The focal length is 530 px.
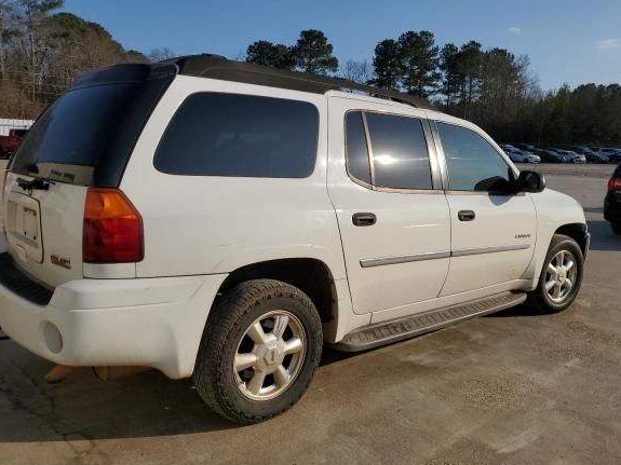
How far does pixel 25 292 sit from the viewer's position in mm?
2672

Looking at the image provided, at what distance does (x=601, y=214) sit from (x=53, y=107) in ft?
44.5

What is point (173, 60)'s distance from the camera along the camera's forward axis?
9.00ft

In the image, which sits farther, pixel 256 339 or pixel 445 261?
pixel 445 261

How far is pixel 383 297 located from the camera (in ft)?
11.1

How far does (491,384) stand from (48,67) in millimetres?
65767

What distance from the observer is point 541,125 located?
7172cm

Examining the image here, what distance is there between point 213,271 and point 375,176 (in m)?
1.27

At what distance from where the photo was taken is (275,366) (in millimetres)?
2877

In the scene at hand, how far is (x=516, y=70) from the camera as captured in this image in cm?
7613

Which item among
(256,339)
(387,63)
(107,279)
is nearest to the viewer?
(107,279)

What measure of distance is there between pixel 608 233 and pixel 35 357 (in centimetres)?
1011

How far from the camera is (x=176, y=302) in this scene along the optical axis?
2.47 metres

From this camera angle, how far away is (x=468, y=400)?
327cm

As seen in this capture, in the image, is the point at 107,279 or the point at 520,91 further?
the point at 520,91

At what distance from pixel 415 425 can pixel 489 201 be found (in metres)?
1.89

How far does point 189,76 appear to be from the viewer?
104 inches

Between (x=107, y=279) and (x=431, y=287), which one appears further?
(x=431, y=287)

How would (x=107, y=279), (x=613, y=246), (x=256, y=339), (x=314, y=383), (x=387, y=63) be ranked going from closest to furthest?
(x=107, y=279) → (x=256, y=339) → (x=314, y=383) → (x=613, y=246) → (x=387, y=63)

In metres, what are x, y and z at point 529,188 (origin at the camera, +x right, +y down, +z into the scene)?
(1.75, -0.35, 4.28)

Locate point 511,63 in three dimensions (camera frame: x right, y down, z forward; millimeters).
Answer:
(28749, -24268, 76425)

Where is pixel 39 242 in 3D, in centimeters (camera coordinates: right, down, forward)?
(-137, 5, 269)

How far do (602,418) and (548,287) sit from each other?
1922 mm
